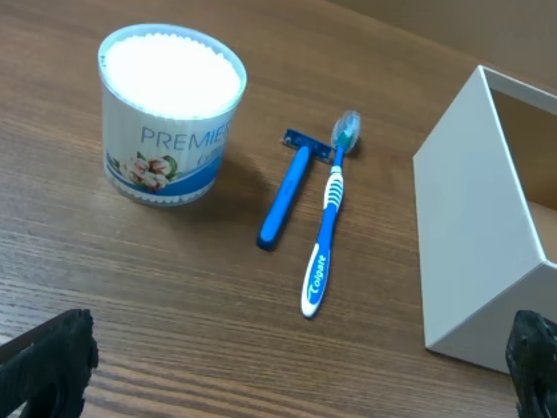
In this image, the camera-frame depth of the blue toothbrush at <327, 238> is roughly 286 millimetres.
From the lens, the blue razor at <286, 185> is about 304 millimetres away.
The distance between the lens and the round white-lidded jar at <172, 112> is 221 millimetres.
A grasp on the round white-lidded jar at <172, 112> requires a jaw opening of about 69 millimetres.
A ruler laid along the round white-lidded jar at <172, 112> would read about 109 millimetres.
